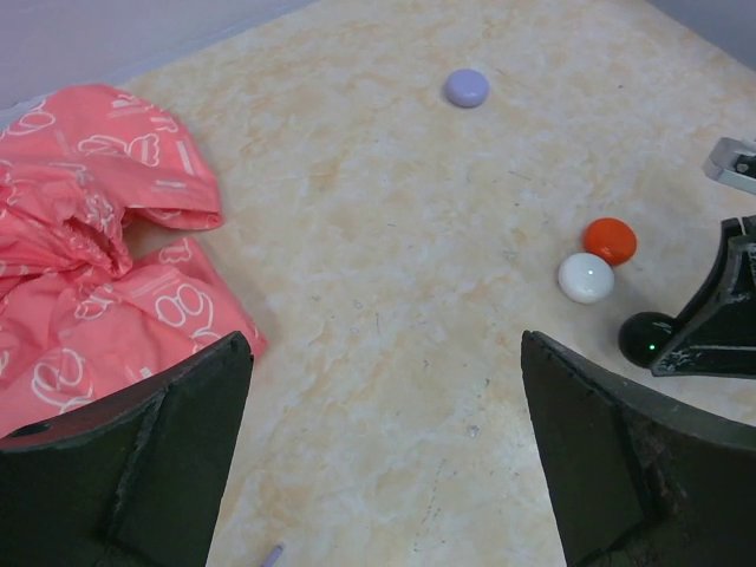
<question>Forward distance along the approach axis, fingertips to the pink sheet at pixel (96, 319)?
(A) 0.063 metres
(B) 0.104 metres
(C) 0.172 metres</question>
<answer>B</answer>
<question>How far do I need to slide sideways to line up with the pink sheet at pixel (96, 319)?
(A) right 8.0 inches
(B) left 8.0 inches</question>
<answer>B</answer>
